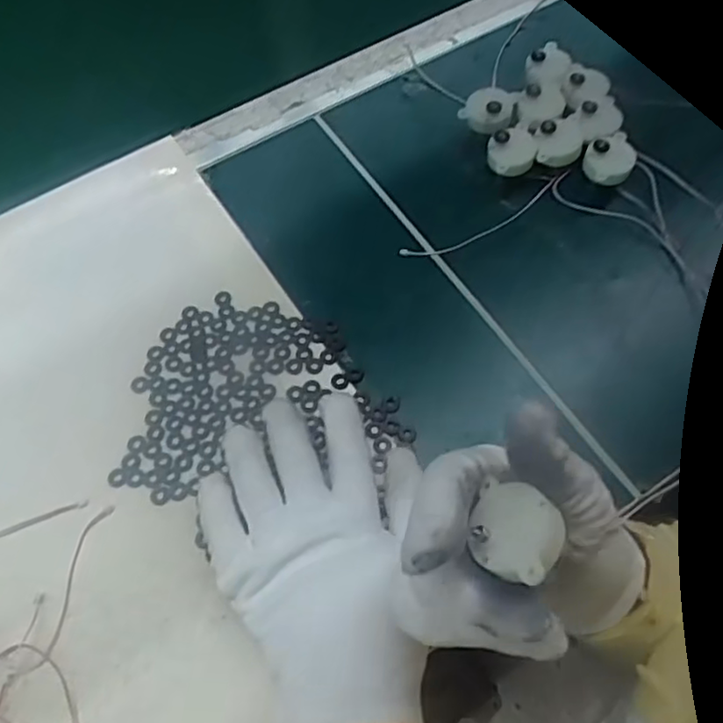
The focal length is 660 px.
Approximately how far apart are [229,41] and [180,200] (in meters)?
0.551

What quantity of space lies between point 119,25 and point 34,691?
78.4 cm

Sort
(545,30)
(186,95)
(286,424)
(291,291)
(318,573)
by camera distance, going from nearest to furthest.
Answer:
(318,573) < (286,424) < (291,291) < (545,30) < (186,95)

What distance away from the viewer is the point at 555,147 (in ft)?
1.480

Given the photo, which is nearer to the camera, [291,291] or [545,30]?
[291,291]

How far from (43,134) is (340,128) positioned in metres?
0.808

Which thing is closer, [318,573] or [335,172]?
[318,573]

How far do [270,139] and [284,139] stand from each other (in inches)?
0.41

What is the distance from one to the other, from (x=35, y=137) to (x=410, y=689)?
111.3 cm

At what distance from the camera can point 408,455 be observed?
1.211ft

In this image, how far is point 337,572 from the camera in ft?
1.034

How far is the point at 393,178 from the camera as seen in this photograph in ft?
1.534

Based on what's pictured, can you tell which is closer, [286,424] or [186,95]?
[286,424]

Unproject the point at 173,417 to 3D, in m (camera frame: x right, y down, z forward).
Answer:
(-0.111, 0.033, 0.391)

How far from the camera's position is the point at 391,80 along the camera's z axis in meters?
0.525

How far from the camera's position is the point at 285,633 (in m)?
0.302

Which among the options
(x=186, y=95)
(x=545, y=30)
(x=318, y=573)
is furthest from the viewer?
(x=186, y=95)

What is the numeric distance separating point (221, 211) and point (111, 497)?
0.204 meters

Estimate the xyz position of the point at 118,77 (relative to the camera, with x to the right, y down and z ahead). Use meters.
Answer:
(-0.340, -0.397, 0.925)

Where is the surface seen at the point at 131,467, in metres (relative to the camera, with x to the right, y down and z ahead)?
(-0.132, 0.060, 0.379)

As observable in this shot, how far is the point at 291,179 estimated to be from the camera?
476 millimetres

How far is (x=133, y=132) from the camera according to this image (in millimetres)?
1091

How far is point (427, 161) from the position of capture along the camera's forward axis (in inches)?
18.71
